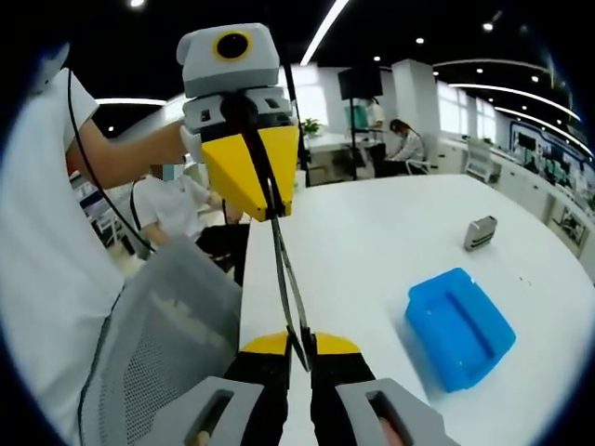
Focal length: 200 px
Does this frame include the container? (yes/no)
yes

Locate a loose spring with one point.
not in the image

